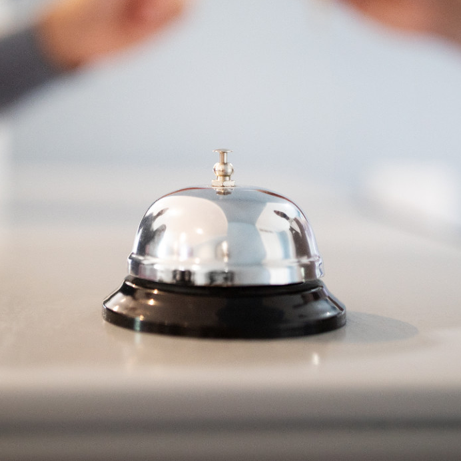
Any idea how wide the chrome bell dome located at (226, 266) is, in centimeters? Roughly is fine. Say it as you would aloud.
seven centimetres
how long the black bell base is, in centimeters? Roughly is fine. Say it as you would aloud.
eight centimetres
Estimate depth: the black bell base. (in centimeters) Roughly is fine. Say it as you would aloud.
forty centimetres
